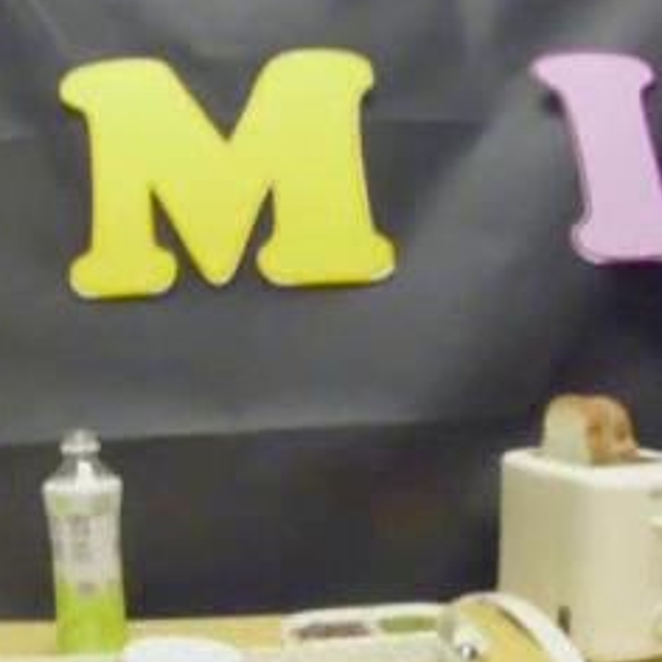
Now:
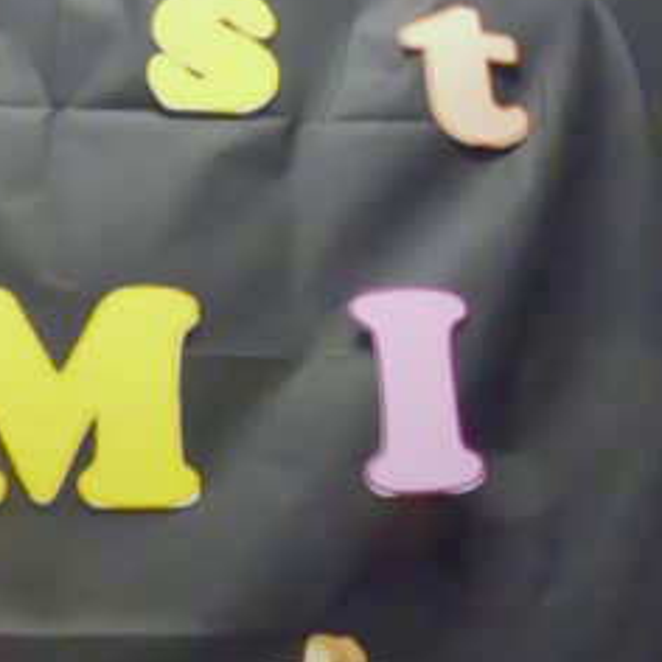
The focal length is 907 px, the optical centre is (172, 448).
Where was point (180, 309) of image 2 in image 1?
[353, 71]
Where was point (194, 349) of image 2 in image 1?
[372, 112]
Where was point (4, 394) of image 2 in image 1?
[167, 168]
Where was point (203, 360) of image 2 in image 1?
[382, 124]
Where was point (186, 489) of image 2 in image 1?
[379, 260]
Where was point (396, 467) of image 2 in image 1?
[604, 232]
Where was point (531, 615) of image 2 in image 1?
out of view
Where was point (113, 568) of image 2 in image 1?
[302, 353]
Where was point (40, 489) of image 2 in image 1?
[216, 268]
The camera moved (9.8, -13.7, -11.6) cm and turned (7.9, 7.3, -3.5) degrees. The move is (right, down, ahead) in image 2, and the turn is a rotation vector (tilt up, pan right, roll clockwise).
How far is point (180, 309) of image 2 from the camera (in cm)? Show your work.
Same point in image 1: (353, 71)
Lens distortion: too large to triangulate
Depth by eye ≈ 112.1 cm
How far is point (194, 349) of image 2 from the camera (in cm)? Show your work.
Same point in image 1: (372, 112)
Lens distortion: too large to triangulate
Depth by eye ≈ 111.6 cm
